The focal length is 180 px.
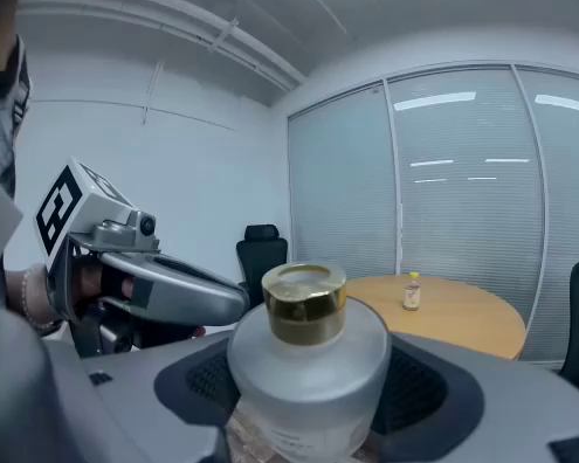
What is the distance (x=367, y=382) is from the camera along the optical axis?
0.055 metres

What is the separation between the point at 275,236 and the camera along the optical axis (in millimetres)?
1863

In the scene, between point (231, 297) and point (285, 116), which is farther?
point (285, 116)

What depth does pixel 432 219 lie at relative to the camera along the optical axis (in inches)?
40.60

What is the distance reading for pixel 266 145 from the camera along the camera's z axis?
1.973 metres

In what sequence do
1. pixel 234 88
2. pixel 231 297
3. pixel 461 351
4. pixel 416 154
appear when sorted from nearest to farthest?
pixel 461 351 < pixel 231 297 < pixel 416 154 < pixel 234 88

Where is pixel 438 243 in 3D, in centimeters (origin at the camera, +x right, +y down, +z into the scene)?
(105.8, 7.7, 100.6)

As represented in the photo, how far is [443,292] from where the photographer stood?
73.5cm

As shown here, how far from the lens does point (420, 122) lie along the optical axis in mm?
1013

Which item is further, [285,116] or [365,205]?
[285,116]

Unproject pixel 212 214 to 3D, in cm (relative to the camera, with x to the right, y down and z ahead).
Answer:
(-70.9, -15.8, 157.9)

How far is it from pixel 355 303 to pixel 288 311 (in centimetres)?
5.0

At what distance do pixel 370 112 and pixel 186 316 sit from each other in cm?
175.7

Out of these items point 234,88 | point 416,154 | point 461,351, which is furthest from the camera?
point 234,88

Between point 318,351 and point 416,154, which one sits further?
point 416,154

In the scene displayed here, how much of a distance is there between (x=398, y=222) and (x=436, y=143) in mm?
674

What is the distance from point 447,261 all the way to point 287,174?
1689mm

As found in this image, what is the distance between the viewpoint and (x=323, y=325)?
6.2 centimetres

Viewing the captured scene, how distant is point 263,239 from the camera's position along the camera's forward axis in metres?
1.815

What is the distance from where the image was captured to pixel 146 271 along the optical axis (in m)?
0.089

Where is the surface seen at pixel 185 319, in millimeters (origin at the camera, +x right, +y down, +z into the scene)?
(-66, 54, 96)

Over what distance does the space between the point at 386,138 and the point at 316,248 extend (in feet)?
3.854

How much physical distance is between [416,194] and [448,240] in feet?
1.333
